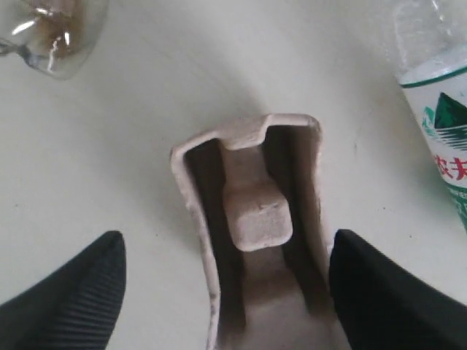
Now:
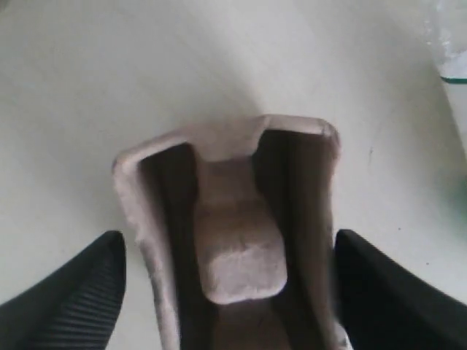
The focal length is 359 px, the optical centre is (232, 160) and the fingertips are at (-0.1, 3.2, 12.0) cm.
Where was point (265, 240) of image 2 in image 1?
[275, 203]
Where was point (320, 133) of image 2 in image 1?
[307, 124]
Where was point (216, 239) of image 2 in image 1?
[240, 204]
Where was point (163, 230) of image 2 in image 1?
[201, 204]
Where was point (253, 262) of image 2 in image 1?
[267, 218]
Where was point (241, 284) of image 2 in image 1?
[260, 234]
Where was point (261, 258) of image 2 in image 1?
[273, 215]
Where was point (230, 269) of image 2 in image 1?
[252, 224]
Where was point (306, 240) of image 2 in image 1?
[307, 208]
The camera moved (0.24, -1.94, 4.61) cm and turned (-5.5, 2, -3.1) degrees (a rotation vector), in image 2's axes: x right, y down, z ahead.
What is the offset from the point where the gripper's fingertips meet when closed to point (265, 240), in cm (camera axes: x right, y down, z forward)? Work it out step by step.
In image 1: (275, 203)
Lens distortion: small
With the camera's turn undone = (275, 203) rotated by (5.5, -2, 3.1) degrees = (261, 170)
Disparity in y = 170 - 240 = -70 px
Pixels from centre = 170 - 160 = 10 px
Depth = (focal length · move down - pixels from centre · move ahead) / disparity = (359 · (-1.94) - 10 · 4.61) / (-70) = (-696.46 - 46.1) / (-70) = -742.56 / (-70) = 10.6 cm
Right of the camera = (x - centre x) · depth / focal length = (265 - 232) · 10.6 / 359 = 1.0 cm
Down from the camera = (y - centre y) · depth / focal length = (240 - 160) · 10.6 / 359 = 2.4 cm
From the fingertips = (right, down, depth) - fingertips = (1.0, 2.4, 10.6) - (-0.1, 3.2, 12.0) = (1.1, -0.8, -1.4) cm
Between the fingers? maybe
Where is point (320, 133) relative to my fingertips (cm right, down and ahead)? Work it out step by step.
In image 1: (307, 124)
Lens distortion: small
With the camera's turn undone = (307, 124) rotated by (5.5, -2, 3.1) degrees = (298, 93)
Disparity in y = 93 - 133 = -40 px
Pixels from centre = 93 - 160 = -67 px
Depth = (focal length · move down - pixels from centre · move ahead) / disparity = (359 · (-1.94) - (-67) · 4.61) / (-40) = (-696.46 - (-308.87)) / (-40) = -387.59 / (-40) = 9.7 cm
Right of the camera = (x - centre x) · depth / focal length = (320 - 232) · 9.7 / 359 = 2.4 cm
Down from the camera = (y - centre y) · depth / focal length = (133 - 160) · 9.7 / 359 = -0.7 cm
From the fingertips = (right, down, depth) - fingertips = (2.4, -0.7, 9.7) - (-0.1, 3.2, 12.0) = (2.5, -3.9, -2.3) cm
Between the fingers? no
